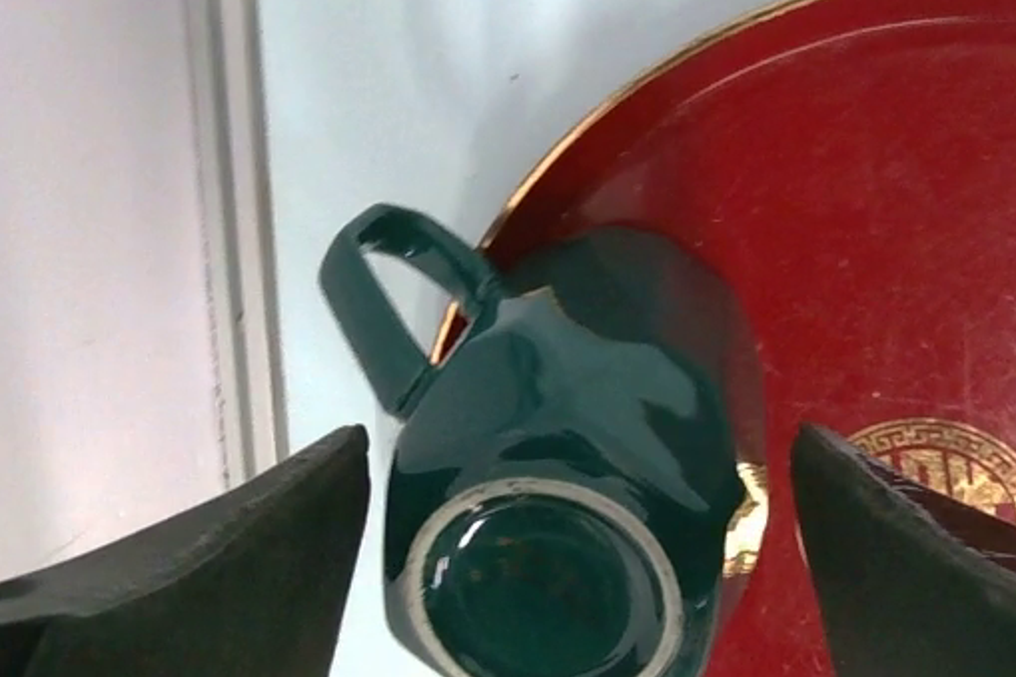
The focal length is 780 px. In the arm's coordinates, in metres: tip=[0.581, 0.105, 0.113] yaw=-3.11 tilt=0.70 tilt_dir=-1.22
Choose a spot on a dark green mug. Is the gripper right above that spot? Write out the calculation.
Dark green mug: at (575, 520)
Going straight down, the gripper lands at: (580, 444)
Gap right in the picture ≈ 0.006 m
Gap up in the picture ≈ -0.003 m
Picture right, in the arm's axes = (cos(yaw), sin(yaw)) = (cos(-3.11), sin(-3.11)) = (-1.000, -0.032)
Picture up, in the arm's axes = (-sin(yaw), cos(yaw)) = (0.032, -1.000)
Move = gap right × picture right + gap up × picture up = 0.006 × (-1.000, -0.032) + (-0.003) × (0.032, -1.000) = (-0.006, 0.003) m
Target = tip + move = (0.581, 0.105) + (-0.006, 0.003) = (0.575, 0.108) m
Length of the move = √((-0.006)² + 0.003²) = 0.007 m
Lined up (within 0.02 m)? 0.007 < 0.02, so yes
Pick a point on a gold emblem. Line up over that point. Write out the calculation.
Gold emblem: at (957, 460)
Going straight down, the gripper lands at: (580, 444)
Gap right in the picture ≈ 0.085 m
Gap up in the picture ≈ -0.030 m
Picture right, in the arm's axes = (cos(yaw), sin(yaw)) = (cos(-3.11), sin(-3.11)) = (-1.000, -0.032)
Picture up, in the arm's axes = (-sin(yaw), cos(yaw)) = (0.032, -1.000)
Move = gap right × picture right + gap up × picture up = 0.085 × (-1.000, -0.032) + (-0.030) × (0.032, -1.000) = (-0.086, 0.027) m
Target = tip + move = (0.581, 0.105) + (-0.086, 0.027) = (0.495, 0.132) m
Length of the move = √((-0.086)² + 0.027²) = 0.090 m
Already lined up (within 0.02 m)? 0.090 ≥ 0.02, so no
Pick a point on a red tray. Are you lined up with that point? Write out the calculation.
Red tray: at (945, 170)
Going straight down, the gripper lands at: (580, 444)
Gap right in the picture ≈ 0.075 m
Gap up in the picture ≈ 0.051 m
Picture right, in the arm's axes = (cos(yaw), sin(yaw)) = (cos(-3.11), sin(-3.11)) = (-1.000, -0.032)
Picture up, in the arm's axes = (-sin(yaw), cos(yaw)) = (0.032, -1.000)
Move = gap right × picture right + gap up × picture up = 0.075 × (-1.000, -0.032) + 0.051 × (0.032, -1.000) = (-0.073, -0.053) m
Target = tip + move = (0.581, 0.105) + (-0.073, -0.053) = (0.508, 0.052) m
Length of the move = √((-0.073)² + (-0.053)²) = 0.090 m
Lined up (within 0.02 m)? 0.090 ≥ 0.02, so no
